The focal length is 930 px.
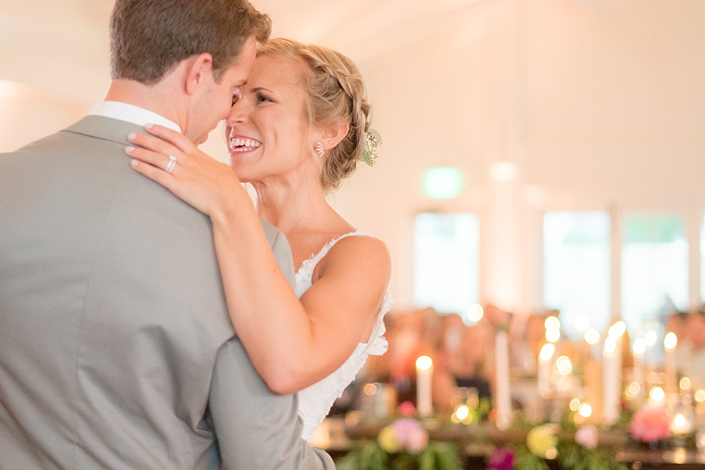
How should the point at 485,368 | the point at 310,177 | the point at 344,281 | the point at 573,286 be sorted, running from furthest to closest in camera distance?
the point at 573,286 > the point at 485,368 > the point at 310,177 > the point at 344,281

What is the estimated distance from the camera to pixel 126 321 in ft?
4.19

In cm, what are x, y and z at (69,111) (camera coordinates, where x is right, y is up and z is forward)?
(-271, 118, 881)

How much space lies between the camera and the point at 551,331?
7.35 meters

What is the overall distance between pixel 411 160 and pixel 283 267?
11070mm

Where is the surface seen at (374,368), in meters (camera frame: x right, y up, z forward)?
(0.19, -1.19, 8.34)

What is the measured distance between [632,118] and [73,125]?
35.3 feet

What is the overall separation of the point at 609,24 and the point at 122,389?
439 inches

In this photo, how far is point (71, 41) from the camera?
8.38m

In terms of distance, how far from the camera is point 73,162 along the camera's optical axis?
131cm

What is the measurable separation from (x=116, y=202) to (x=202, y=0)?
322 millimetres

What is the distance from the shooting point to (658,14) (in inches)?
442

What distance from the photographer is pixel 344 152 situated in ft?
7.13

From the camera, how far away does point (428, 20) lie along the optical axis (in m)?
11.4

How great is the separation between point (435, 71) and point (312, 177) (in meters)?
10.6

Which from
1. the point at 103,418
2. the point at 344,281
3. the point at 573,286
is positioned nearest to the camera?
the point at 103,418

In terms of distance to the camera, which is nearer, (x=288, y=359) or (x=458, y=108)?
(x=288, y=359)

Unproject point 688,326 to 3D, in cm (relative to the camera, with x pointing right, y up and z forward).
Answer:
(286, -78, 800)

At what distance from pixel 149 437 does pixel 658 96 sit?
1082 centimetres

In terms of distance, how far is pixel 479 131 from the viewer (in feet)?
39.8

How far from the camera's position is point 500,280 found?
38.9 ft

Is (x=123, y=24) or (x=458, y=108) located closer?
(x=123, y=24)

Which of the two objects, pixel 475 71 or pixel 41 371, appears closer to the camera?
pixel 41 371
